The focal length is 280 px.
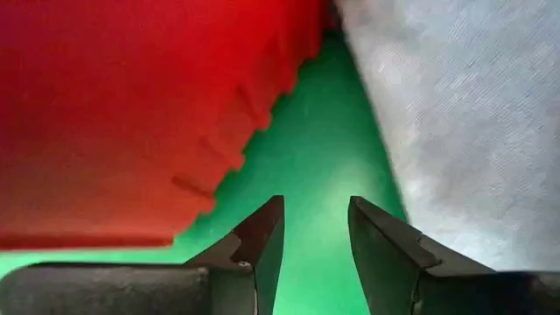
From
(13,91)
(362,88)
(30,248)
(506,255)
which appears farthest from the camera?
(362,88)

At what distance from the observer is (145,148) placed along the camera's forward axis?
0.341 ft

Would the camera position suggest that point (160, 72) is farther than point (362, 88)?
No

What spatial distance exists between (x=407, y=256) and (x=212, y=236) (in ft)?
0.487

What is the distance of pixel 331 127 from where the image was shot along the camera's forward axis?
0.647 feet

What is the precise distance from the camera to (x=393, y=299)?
68mm

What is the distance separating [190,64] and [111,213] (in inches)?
2.59

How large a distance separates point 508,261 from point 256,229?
148mm

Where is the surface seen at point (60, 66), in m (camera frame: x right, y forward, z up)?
(-0.052, 0.065, 0.022)

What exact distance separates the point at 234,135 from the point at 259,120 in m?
0.024

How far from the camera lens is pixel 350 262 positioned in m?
0.167

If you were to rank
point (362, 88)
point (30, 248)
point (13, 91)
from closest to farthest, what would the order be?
point (13, 91)
point (30, 248)
point (362, 88)

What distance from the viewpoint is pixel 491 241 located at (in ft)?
0.496

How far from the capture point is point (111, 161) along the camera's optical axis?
0.094 meters

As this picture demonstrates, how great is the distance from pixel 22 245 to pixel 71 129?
4.2 centimetres

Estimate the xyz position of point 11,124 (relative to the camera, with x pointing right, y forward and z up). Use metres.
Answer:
(-0.062, 0.064, 0.008)

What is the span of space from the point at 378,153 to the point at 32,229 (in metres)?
0.174

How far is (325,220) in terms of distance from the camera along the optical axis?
17.8 cm

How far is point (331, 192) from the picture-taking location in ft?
0.601

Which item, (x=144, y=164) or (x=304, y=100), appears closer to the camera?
(x=144, y=164)

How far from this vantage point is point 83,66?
70 millimetres

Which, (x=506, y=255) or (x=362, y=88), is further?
(x=362, y=88)

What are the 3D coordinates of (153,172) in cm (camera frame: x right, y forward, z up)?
(-5.3, 11.7, -0.5)
